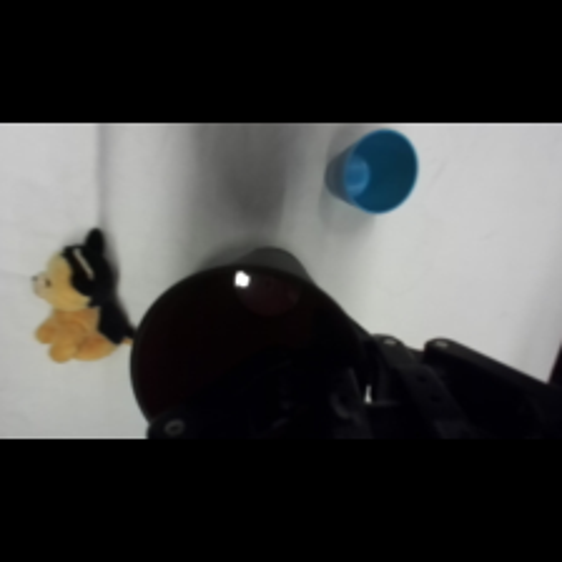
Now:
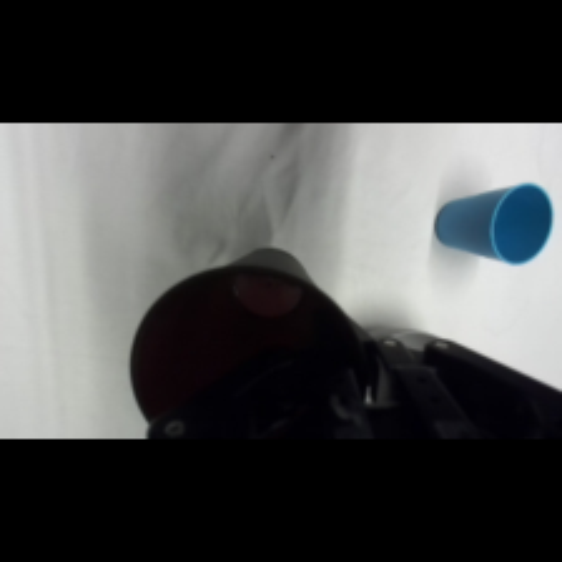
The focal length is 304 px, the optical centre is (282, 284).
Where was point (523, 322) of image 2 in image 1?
[426, 285]
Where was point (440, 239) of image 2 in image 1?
[330, 190]
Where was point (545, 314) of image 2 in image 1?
[452, 280]
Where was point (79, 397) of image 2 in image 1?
out of view
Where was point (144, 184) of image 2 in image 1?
out of view
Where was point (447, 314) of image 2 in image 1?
[340, 268]
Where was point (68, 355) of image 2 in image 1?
out of view
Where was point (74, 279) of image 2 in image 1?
out of view
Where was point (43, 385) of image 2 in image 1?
out of view
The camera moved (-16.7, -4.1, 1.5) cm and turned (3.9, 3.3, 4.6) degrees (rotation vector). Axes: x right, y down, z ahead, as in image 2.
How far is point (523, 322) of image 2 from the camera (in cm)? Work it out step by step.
Match in image 1: (426, 285)
Lens distortion: small
Corrected for the turn = (426, 285) rotated by (-3.9, -3.3, -4.6) degrees = (406, 295)
Shift in x = 406 - 523 = -117 px
Pixels from centre = 406 - 282 = 124 px
Depth = (focal length * move right - pixels from centre * move ahead) / shift = (304 * (-16.7) - 124 * 1.5) / (-117) = (-5076.8 - 186) / (-117) = -5262.8 / (-117) = 45.0 cm
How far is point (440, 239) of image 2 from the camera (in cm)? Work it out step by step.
Match in image 1: (330, 190)
Lens distortion: small
Corrected for the turn = (330, 190) rotated by (-3.9, -3.3, -4.6) degrees = (305, 210)
Shift in x = 305 - 440 = -135 px
Pixels from centre = 305 - 282 = 23 px
Depth = (focal length * move right - pixels from centre * move ahead) / shift = (304 * (-16.7) - 23 * 1.5) / (-135) = (-5076.8 - 34.5) / (-135) = -5111.3 / (-135) = 37.9 cm
